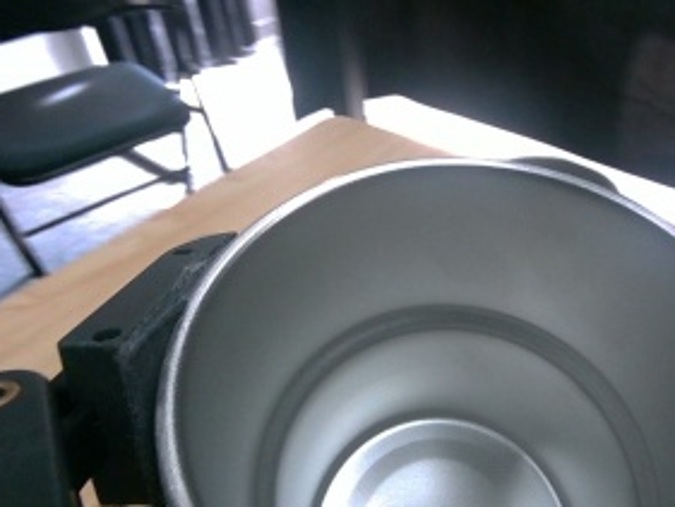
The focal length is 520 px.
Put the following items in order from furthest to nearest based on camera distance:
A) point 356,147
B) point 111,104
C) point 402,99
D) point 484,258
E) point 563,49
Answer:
1. point 402,99
2. point 563,49
3. point 111,104
4. point 356,147
5. point 484,258

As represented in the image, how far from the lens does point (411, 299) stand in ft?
0.312

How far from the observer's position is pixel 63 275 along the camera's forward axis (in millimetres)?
443

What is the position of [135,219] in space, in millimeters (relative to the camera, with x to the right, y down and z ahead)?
(-561, -95, 1552)

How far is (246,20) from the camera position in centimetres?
248.8

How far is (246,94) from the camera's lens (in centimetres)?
219.0

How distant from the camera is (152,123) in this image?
1056mm

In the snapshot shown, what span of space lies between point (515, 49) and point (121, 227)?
1169 mm

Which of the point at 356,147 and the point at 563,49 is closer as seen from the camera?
the point at 356,147

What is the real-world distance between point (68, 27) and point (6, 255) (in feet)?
2.662

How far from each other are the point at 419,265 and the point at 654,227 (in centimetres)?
3.8

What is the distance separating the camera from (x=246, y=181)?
1.707 feet

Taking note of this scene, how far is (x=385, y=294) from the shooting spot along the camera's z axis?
0.094 meters

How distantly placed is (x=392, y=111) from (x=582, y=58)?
2.017ft

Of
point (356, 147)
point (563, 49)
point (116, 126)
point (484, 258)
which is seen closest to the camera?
point (484, 258)

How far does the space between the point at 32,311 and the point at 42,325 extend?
2.1 centimetres

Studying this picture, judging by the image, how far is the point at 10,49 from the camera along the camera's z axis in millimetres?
1590

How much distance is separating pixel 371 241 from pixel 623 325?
0.044 m

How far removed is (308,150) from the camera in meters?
0.553

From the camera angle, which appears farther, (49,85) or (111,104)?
(49,85)

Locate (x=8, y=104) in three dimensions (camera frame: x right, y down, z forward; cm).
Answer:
(-65.9, -30.3, 114.1)

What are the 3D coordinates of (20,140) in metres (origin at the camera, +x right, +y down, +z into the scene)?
(-0.565, -0.204, 1.013)
